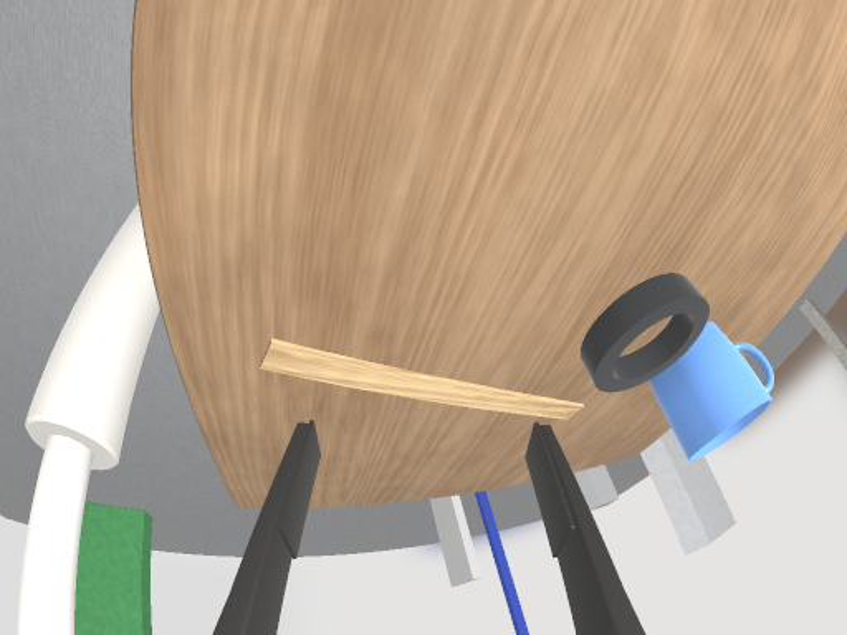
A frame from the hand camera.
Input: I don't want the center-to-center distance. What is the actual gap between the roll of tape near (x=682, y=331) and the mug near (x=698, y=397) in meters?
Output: 0.014
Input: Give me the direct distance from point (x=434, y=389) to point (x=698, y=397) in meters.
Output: 0.228
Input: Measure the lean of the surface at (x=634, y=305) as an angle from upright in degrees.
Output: 0
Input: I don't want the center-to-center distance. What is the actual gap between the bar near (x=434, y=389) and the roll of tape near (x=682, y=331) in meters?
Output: 0.044
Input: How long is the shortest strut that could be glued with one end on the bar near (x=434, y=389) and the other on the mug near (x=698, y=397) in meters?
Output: 0.073
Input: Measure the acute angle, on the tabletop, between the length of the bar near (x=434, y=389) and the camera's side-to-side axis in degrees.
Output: 33
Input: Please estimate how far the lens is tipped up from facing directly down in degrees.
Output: 48
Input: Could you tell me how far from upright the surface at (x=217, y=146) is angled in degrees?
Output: 90
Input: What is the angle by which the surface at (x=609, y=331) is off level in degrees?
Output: 89
